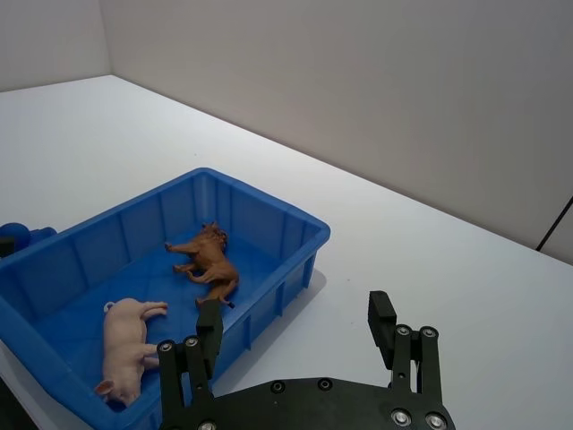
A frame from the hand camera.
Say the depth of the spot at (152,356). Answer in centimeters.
About 27.7 cm.

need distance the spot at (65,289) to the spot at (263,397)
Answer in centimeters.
About 28.5 cm.

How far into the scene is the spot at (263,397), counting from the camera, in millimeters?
About 108 mm.

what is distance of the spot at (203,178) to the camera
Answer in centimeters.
About 41.1 cm.

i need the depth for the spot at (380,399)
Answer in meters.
About 0.105 m.

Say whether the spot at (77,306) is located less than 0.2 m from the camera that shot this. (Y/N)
N.

